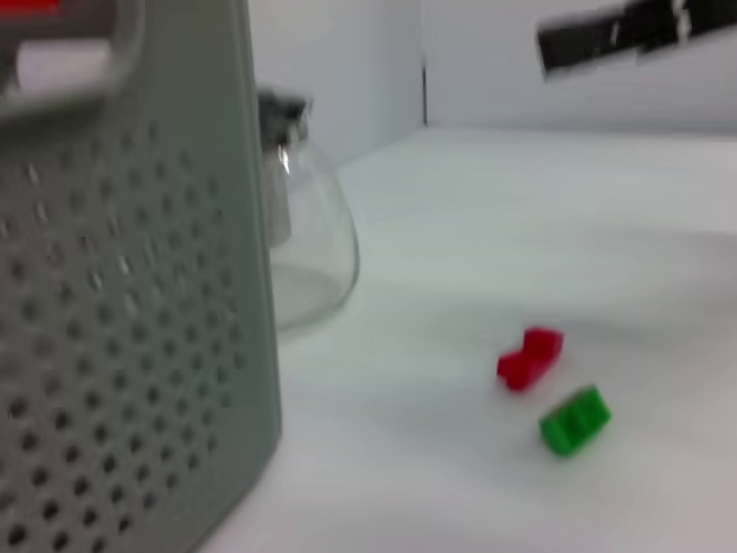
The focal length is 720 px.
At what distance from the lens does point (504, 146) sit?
77.7 centimetres

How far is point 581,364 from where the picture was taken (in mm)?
357

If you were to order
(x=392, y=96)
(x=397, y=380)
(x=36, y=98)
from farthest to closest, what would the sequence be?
1. (x=392, y=96)
2. (x=397, y=380)
3. (x=36, y=98)

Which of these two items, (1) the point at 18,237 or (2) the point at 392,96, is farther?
(2) the point at 392,96

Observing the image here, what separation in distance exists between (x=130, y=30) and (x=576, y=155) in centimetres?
59.9

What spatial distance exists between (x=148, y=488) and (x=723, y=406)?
0.789ft

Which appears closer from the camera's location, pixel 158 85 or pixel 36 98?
pixel 36 98

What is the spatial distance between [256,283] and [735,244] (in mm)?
359

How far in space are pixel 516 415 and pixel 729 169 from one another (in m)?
0.428

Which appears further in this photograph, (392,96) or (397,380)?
(392,96)

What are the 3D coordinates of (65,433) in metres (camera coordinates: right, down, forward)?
(-0.079, 0.041, 0.190)

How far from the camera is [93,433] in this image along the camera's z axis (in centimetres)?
19.8

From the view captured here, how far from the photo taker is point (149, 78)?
19.9 cm

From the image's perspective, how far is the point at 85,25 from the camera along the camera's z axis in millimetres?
311

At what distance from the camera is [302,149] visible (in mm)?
401

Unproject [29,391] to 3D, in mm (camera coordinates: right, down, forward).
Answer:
(-84, 28, 179)

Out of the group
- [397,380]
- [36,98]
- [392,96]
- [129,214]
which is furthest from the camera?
[392,96]

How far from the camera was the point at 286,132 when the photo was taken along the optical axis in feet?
1.254

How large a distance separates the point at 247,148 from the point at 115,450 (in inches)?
4.12

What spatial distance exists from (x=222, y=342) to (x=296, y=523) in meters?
0.077

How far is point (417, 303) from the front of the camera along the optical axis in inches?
17.08

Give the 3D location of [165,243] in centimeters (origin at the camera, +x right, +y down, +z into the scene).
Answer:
(-6.0, -1.0, 21.4)

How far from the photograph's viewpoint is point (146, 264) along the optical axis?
20.8 cm
